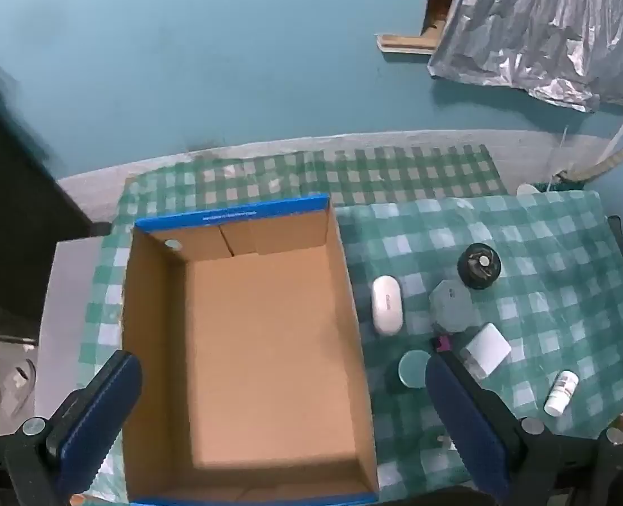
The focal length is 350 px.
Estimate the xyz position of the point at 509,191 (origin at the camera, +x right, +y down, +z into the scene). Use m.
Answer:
(0.821, -0.249, 1.241)

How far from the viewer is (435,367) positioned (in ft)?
0.339

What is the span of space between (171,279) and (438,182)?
78.4 centimetres

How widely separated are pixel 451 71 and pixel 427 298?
1.873 ft

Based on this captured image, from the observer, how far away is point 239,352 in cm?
39.7

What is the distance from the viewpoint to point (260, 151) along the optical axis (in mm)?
953

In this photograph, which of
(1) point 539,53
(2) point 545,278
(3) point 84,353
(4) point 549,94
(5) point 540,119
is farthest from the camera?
(5) point 540,119

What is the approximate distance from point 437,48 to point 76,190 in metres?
1.155

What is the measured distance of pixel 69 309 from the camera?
0.416 m

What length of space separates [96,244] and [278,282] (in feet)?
0.986

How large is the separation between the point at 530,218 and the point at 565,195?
121 millimetres

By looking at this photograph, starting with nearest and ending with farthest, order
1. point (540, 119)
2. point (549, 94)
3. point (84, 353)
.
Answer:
1. point (84, 353)
2. point (549, 94)
3. point (540, 119)

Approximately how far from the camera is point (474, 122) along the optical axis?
36.15 inches

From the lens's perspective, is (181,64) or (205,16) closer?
(205,16)

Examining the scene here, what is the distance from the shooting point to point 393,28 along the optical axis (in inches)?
25.22

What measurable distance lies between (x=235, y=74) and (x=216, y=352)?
63.2cm

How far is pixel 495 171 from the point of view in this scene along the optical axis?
936 millimetres

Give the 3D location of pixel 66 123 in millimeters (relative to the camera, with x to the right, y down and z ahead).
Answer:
(-663, -360, 719)

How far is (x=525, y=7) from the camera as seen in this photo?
1.705ft

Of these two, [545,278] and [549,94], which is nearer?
[545,278]

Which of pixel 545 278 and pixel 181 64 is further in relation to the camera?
pixel 181 64

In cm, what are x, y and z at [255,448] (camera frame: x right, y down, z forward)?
(-5.9, 22.4, 34.4)

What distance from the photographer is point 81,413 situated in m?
0.066
